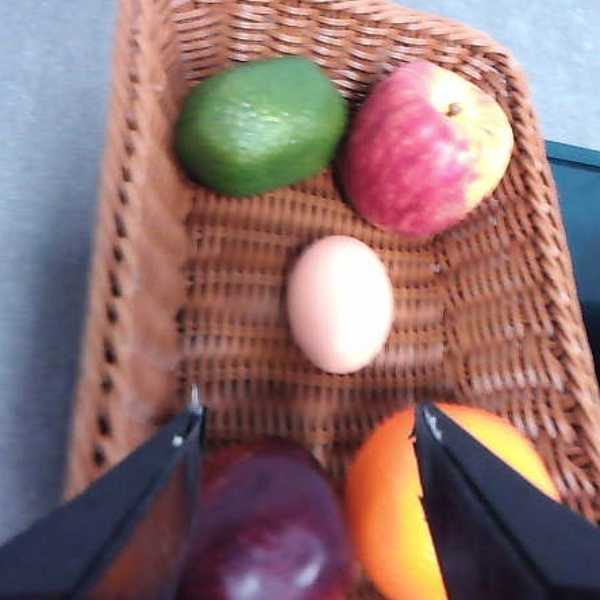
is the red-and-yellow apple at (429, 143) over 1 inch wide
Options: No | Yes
Yes
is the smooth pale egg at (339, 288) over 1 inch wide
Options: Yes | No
Yes
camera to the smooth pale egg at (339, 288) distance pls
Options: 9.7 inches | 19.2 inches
9.7 inches
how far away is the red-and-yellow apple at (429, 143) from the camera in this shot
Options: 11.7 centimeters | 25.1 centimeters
25.1 centimeters
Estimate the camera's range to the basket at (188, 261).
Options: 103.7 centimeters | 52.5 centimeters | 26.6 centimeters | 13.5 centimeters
26.6 centimeters
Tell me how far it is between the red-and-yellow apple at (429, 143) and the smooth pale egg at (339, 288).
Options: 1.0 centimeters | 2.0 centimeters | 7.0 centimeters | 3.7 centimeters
7.0 centimeters
